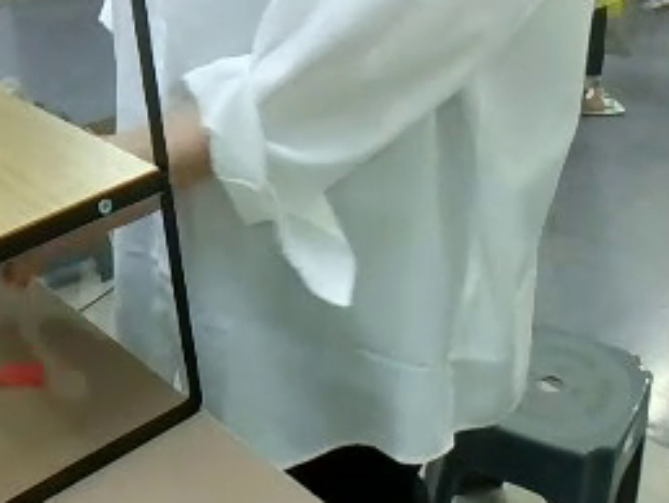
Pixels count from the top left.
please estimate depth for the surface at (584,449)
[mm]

approximately 1131 mm

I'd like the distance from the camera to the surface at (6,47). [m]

approximately 3.930 m

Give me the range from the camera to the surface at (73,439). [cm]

approximately 53.6 cm

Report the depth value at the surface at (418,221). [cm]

approximately 55.8 cm

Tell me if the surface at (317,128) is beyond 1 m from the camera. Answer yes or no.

no

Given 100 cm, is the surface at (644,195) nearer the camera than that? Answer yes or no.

no

